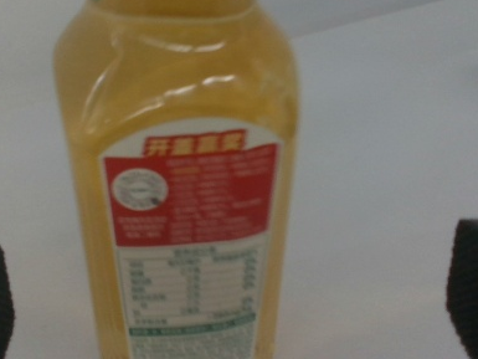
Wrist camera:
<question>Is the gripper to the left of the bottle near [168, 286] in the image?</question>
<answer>no</answer>
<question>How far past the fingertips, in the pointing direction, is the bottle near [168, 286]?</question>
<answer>About 0.027m, forward only.</answer>
